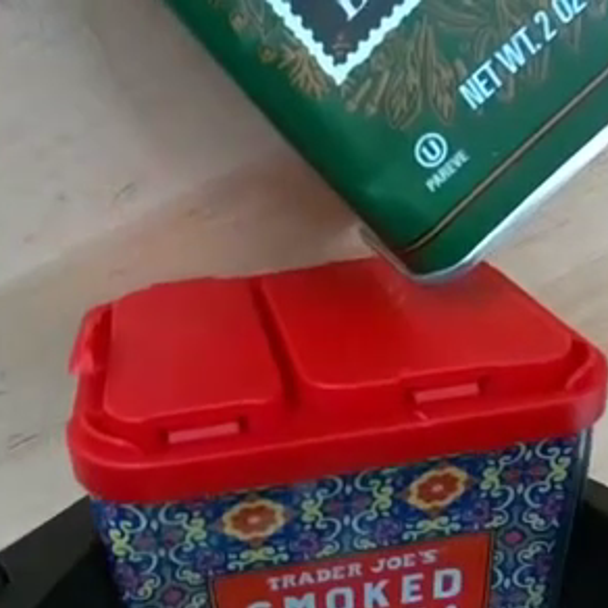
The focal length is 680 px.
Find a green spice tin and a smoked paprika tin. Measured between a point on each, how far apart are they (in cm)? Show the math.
Green spice tin: pixel (446, 103), depth ≈ 7.3 cm
Smoked paprika tin: pixel (336, 413), depth ≈ 7.2 cm
Offset in the image plane ≈ 3.6 cm
Depth offset = 7.3 - 7.2 = 0.1 cm
Straight-line distance = √(offset in the image plane² + depth offset²) = √(3.6² + 0.1²) = 3.6 cm
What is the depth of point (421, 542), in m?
0.080
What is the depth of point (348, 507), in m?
0.076
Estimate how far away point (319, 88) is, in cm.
7.1
